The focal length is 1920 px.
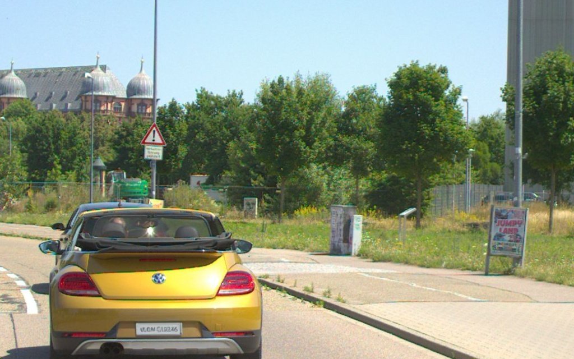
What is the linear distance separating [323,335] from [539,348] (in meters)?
3.25

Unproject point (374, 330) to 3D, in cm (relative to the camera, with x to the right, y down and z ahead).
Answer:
(100, 171, 2194)

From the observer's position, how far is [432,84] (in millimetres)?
79207

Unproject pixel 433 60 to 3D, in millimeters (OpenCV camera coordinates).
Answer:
(6064, -4896, 79977)

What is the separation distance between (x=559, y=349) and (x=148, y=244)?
4.46 meters

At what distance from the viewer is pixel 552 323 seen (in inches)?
851

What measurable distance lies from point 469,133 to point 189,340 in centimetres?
6467

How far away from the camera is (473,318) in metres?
22.8

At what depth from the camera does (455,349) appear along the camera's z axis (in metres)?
18.9

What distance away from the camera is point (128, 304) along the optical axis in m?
15.1

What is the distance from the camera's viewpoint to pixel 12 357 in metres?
18.4

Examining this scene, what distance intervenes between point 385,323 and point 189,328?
320 inches

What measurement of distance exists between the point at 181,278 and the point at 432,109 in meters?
64.4

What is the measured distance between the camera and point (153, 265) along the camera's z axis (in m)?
15.4

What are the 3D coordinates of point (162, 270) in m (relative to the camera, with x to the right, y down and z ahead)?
(-0.99, 0.72, 15.31)

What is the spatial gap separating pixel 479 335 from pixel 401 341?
0.83 meters

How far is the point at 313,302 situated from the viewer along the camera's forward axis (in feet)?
90.2

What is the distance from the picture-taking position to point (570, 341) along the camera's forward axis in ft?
62.6
